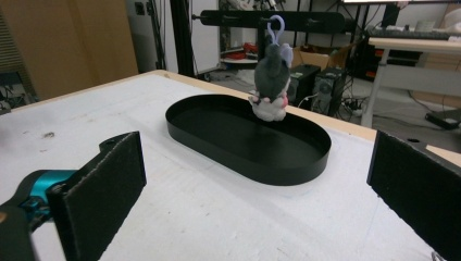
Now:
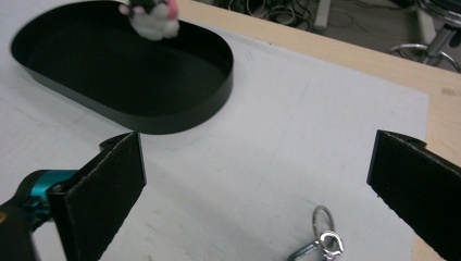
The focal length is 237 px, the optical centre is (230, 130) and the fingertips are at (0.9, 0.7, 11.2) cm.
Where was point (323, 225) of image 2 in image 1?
out of view
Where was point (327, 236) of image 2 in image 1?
out of view
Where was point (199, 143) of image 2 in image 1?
[308, 195]
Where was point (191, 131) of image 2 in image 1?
[300, 186]
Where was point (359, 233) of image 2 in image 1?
out of view
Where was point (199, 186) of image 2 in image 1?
[316, 226]
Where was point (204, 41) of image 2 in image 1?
[299, 128]
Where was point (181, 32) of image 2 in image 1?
[285, 118]
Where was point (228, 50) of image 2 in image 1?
[324, 132]
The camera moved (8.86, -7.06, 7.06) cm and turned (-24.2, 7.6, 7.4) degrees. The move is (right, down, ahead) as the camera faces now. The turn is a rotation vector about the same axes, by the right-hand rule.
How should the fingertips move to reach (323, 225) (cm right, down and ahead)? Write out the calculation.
Same point in image 1: out of view, so can't triangulate
Depth ≈ 18.8 cm
Right of the camera = (x - centre x) * depth / focal length = (323 - 230) * 18.8 / 237 = 7.4 cm
Down from the camera = (y - centre y) * depth / focal length = (225 - 130) * 18.8 / 237 = 7.5 cm
From the fingertips = (right, down, depth) - fingertips = (7.4, 7.5, 18.8) - (0.9, 0.7, 11.2) = (6.5, 6.8, 7.6) cm
If I closed now, would that point be between the fingertips? no
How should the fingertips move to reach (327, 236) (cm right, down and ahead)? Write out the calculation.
Same point in image 1: out of view, so can't triangulate
Depth ≈ 17.9 cm
Right of the camera = (x - centre x) * depth / focal length = (327 - 230) * 17.9 / 237 = 7.3 cm
Down from the camera = (y - centre y) * depth / focal length = (236 - 130) * 17.9 / 237 = 8.0 cm
From the fingertips = (right, down, depth) - fingertips = (7.3, 8.0, 17.9) - (0.9, 0.7, 11.2) = (6.4, 7.3, 6.7) cm
If I closed now, would that point be between the fingertips? no
